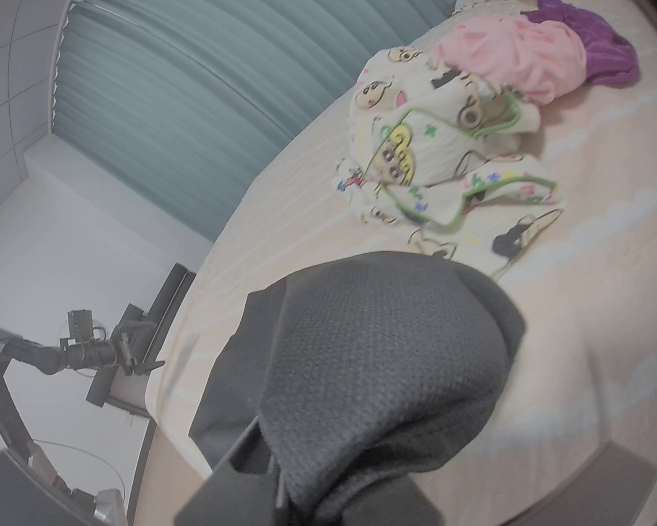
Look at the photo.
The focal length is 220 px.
1. I need to know: is point (x=460, y=167) over 2.6 inches from the camera? Answer yes or no.
yes
2. Distance from camera: which is greater, point (x=272, y=95) or point (x=127, y=250)? Tell me briefly.
Point (x=127, y=250) lies farther out.
3. what is distance of point (x=463, y=108) to the camera
(Unit: inches) No need to be exact. Tell me briefly.
Maybe 4 inches.
4. Along the viewing direction, how far away is point (x=146, y=273)? (Unit: inches) No need to be exact. Tell me briefly.
The camera is 77 inches from point (x=146, y=273).
5. What's the z-distance of point (x=361, y=185) from the camera? (Unit: inches) No need to be exact. Tell me briefly.
I'd estimate 8 inches.
